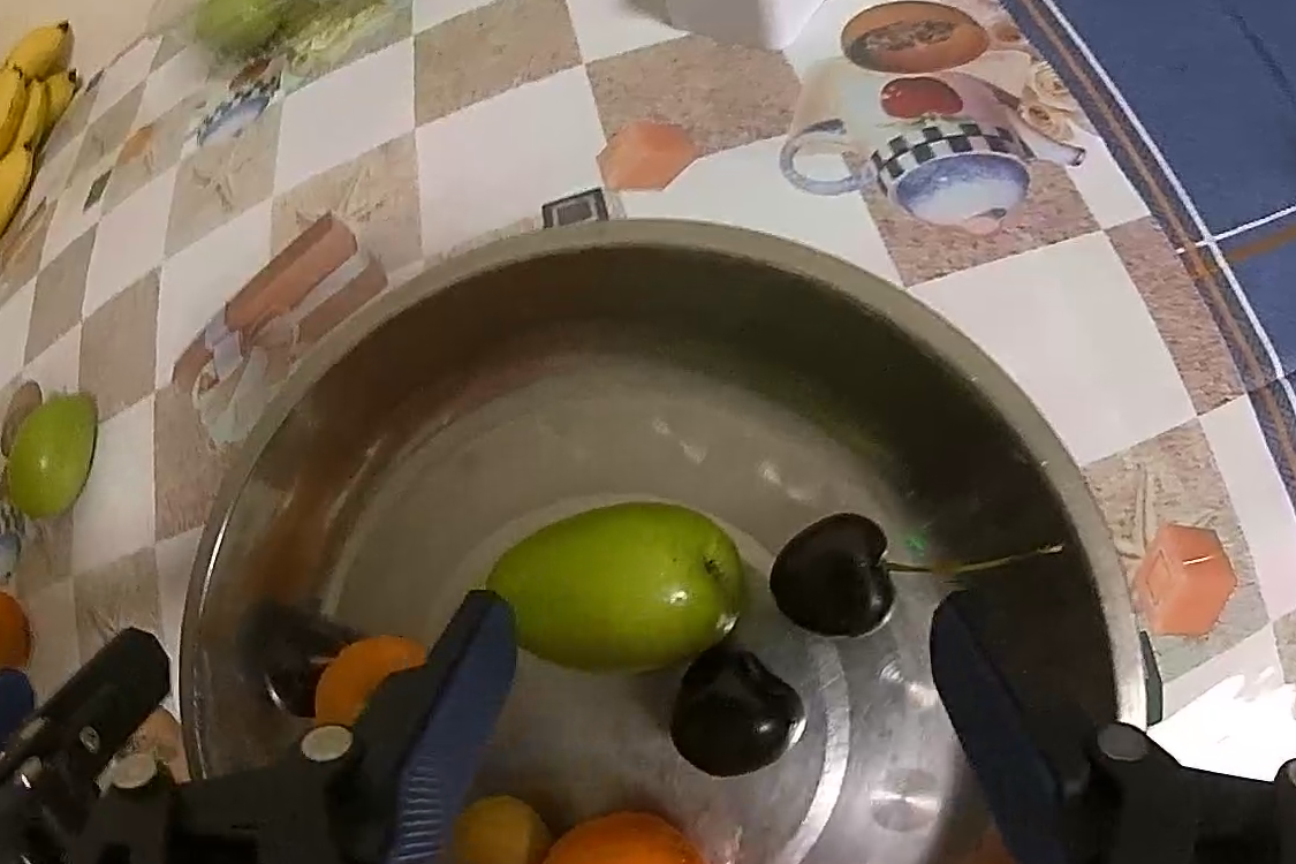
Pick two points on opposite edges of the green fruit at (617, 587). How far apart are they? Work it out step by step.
Physical size: about 3.5 cm
Edges: (597, 509), (638, 670)
Size in pixels = sqrt((638 - 597)^2 + (670 - 509)^2) = 166 px
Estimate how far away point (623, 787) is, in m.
0.155
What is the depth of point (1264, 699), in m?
0.136
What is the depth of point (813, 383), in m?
0.168
